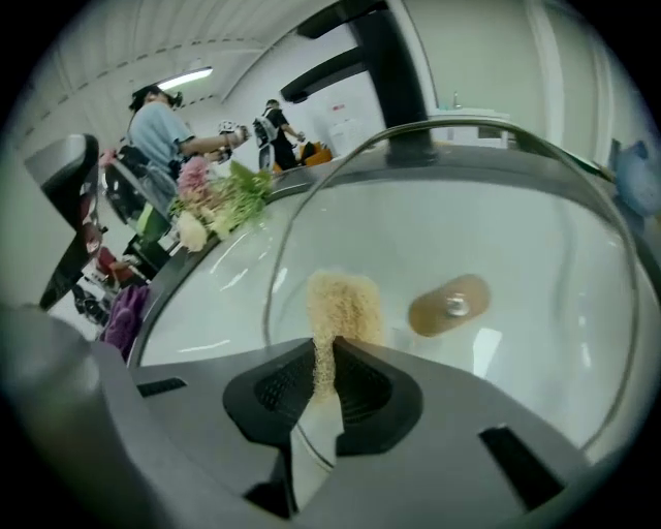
Which sits further from the lens, point <248, 146> or point <313, 128>?
Answer:
Farther: point <248, 146>
Which sits further from the lens, point <323, 144> or point <231, 216>?
Answer:
Farther: point <323, 144>
Which sits further from the lens, point <232, 208> or point <323, 149>?
Answer:
Farther: point <323, 149>
At what distance from the camera does point <305, 133> appear?
Answer:
It's 2.37m away.
Estimate the real-world distance between point <248, 146> and point <305, 133>.
Answer:
approx 1.61m
What is the Euclidean distance between point <231, 216> and point <313, 128>?
Answer:
Just about 3.08m.
